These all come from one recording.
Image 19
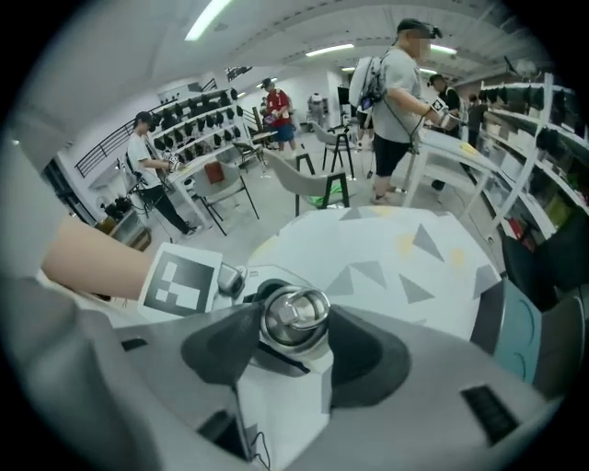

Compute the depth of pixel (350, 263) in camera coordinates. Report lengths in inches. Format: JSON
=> {"value_in": 10.1}
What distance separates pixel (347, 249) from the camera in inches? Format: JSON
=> {"value_in": 10.9}
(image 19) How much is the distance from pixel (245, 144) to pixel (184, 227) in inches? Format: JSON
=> {"value_in": 76.0}
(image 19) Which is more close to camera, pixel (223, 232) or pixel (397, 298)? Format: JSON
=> {"value": "pixel (397, 298)"}
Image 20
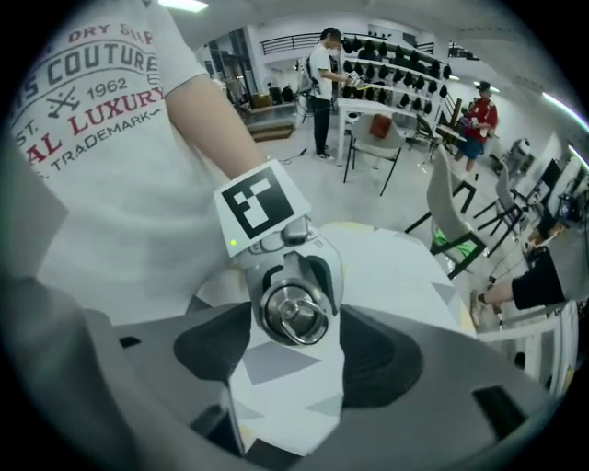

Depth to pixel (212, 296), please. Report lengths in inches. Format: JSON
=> {"value_in": 9.4}
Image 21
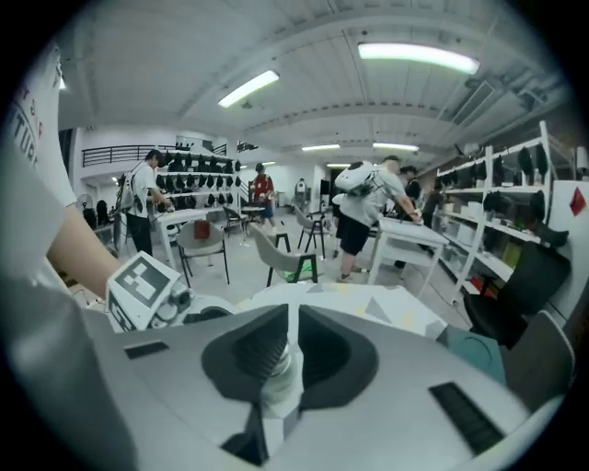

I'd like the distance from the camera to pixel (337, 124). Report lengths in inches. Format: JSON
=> {"value_in": 112.7}
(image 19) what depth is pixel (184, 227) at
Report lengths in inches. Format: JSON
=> {"value_in": 59.5}
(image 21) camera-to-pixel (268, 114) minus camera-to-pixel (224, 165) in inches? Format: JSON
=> {"value_in": -16.2}
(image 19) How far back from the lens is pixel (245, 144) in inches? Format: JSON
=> {"value_in": 91.1}
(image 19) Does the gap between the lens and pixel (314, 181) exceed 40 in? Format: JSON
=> {"value": false}
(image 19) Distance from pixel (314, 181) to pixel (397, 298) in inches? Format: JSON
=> {"value_in": 25.2}
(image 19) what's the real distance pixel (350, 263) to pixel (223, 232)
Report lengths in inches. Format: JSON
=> {"value_in": 58.8}
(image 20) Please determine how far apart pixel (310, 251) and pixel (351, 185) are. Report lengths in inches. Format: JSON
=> {"value_in": 58.4}
